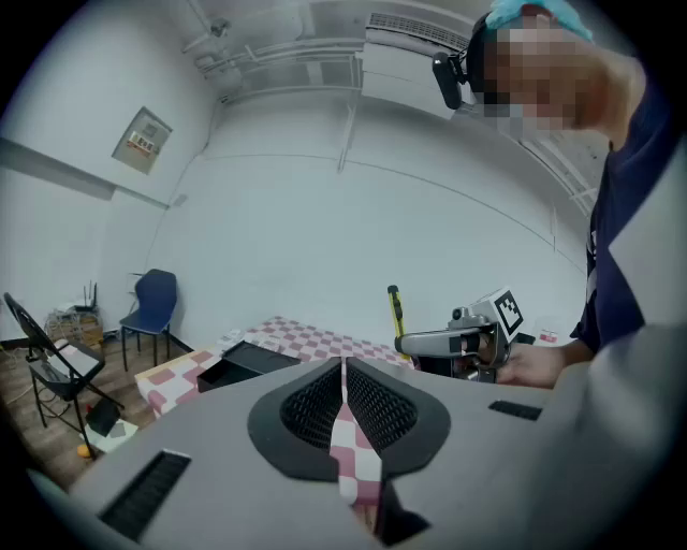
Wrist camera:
Pixel x=477, y=258 is how far from the camera? I need it in centimeters. 115cm
What distance separates pixel x=239, y=299 from the camera? I need it in centimeters. 123cm
Give me the depth of pixel x=363, y=205. I need it in centimeters. 119cm
How far away from the viewer does pixel x=307, y=142 sit? I need it in centimeters. 122cm
How far is pixel x=252, y=239 from me, looking through this camera? I need it in centimeters. 123cm
Pixel x=376, y=314 is how far from the camera? I need it in centimeters. 118cm
